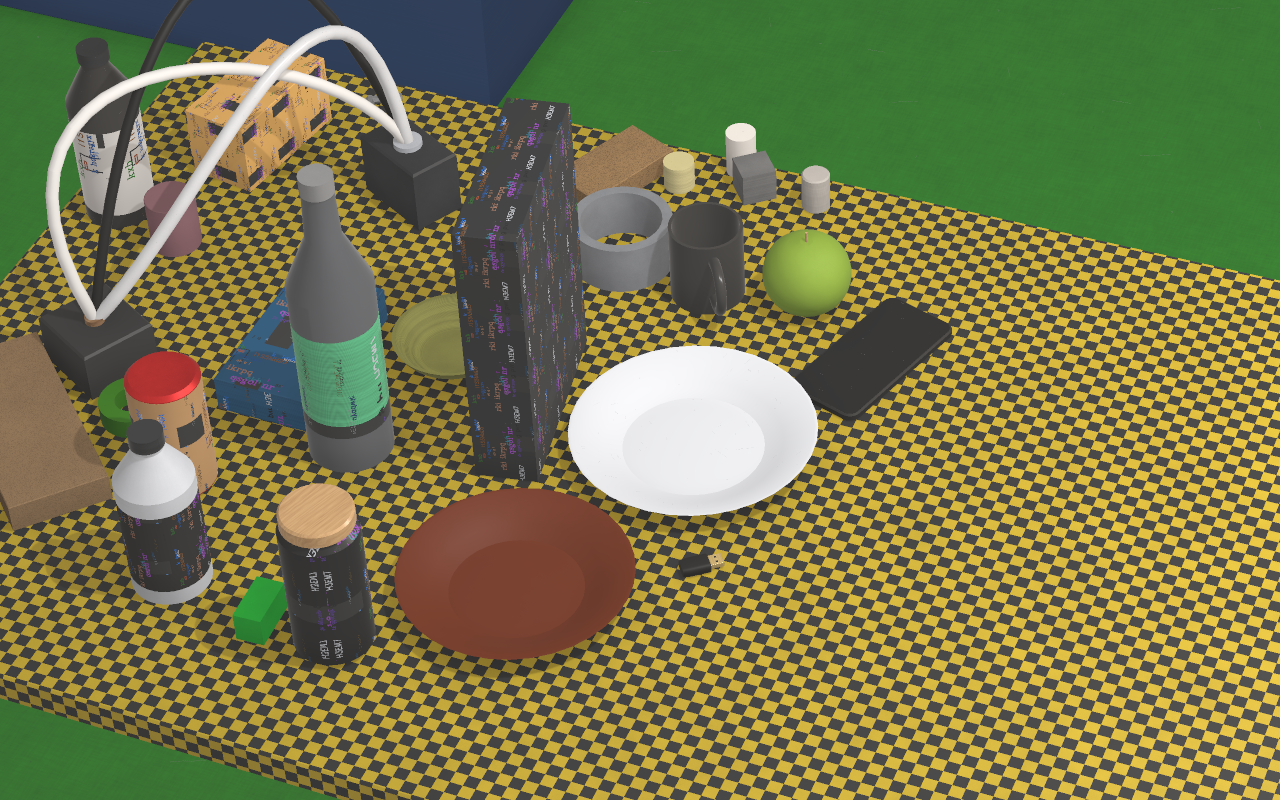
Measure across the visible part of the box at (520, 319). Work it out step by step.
Actual size: about 32.8 cm
Endpoints: (505, 100), (532, 480)
Size in the image = sqrt((532 - 505)^2 + (480 - 100)^2) = 381 px
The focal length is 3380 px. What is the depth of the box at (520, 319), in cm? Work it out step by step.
Depth = focal length * actual size / size in the image = 3380 * 32.8 / 381 = 291.0 cm
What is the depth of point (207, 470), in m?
2.921
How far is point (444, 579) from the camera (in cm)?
283.6
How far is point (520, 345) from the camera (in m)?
2.822
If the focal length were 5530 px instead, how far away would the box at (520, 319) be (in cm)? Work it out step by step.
Depth = focal length * actual size / size in the image = 5530 * 32.8 / 381 = 476.1 cm
